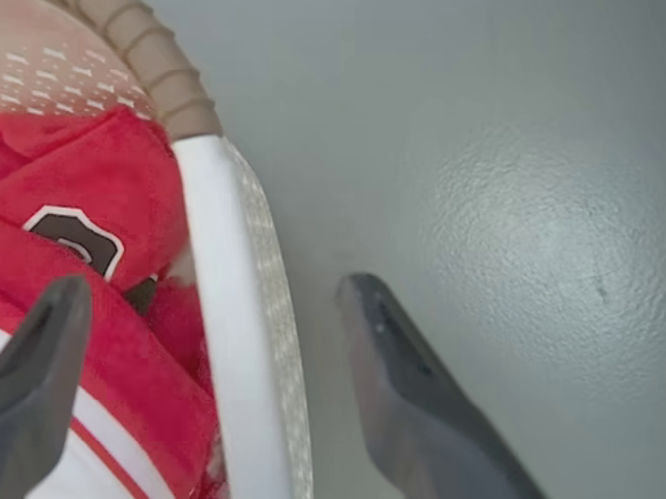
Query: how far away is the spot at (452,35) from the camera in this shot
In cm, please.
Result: 22.4 centimeters.
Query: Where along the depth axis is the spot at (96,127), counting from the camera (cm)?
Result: 18.5 centimeters.
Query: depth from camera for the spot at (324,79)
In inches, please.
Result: 8.9 inches.
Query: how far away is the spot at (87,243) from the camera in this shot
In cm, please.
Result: 19.1 centimeters.
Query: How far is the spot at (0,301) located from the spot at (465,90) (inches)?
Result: 6.5 inches.
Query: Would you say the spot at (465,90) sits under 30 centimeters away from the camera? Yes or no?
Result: Yes.
